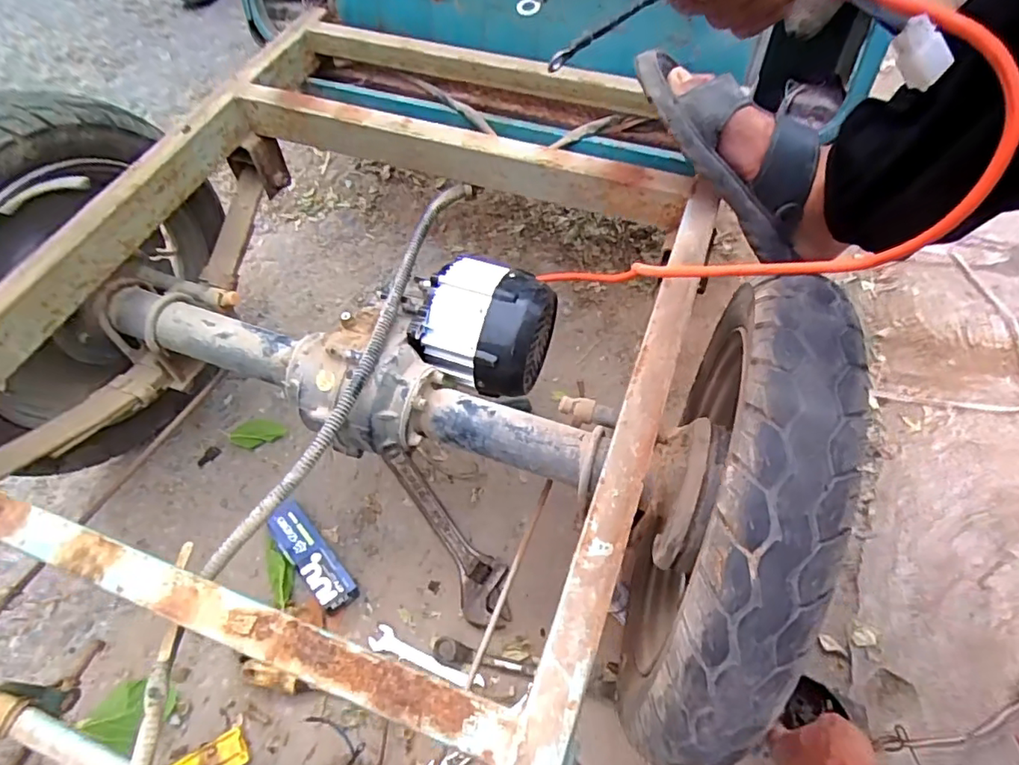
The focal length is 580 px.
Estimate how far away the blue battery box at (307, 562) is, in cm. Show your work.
Opposite edges: (276, 509), (347, 606)
True span across the line of sight: about 14.8 cm
Apparent span = sqrt((347 - 276)^2 + (606 - 509)^2) = 120 px
Depth = focal length * true span / apparent span = 580 * 14.8 / 120 = 71.5 cm
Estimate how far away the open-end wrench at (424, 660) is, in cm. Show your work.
Opposite edges: (368, 636), (485, 684)
True span across the line of sight: about 14.4 cm
Apparent span = sqrt((485 - 368)^2 + (684 - 636)^2) = 126 px
Depth = focal length * true span / apparent span = 580 * 14.4 / 126 = 66.3 cm
